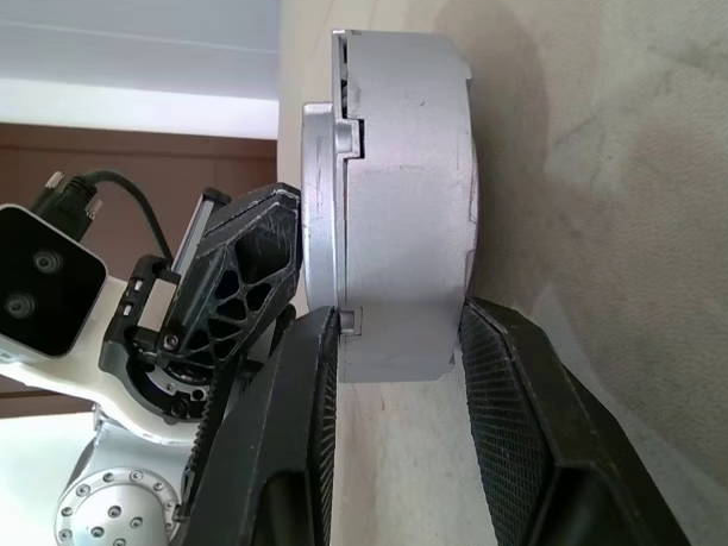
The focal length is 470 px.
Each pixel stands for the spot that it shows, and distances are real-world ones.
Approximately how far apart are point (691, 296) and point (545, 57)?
0.060m

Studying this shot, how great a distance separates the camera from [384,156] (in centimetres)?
8.8

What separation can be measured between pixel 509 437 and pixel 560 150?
0.196ft

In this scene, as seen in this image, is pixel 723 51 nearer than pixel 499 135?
Yes

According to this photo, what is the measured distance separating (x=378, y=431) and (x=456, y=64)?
0.149 metres

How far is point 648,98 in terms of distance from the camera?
77mm

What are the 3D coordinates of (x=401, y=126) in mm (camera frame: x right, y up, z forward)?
(7, 28, 89)

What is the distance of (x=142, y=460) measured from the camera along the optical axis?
0.221 metres

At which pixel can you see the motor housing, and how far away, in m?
(402, 206), 0.087 m

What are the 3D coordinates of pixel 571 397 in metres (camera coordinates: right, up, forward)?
(0.028, -0.017, 0.064)

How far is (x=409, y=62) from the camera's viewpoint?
9.7cm

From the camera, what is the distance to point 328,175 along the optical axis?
3.66 inches

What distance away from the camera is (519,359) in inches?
2.73

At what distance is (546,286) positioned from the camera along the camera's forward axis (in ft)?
0.329

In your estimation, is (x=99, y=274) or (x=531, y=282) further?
(x=99, y=274)

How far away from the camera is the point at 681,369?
0.234 feet

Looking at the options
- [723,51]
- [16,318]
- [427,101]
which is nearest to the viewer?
[723,51]
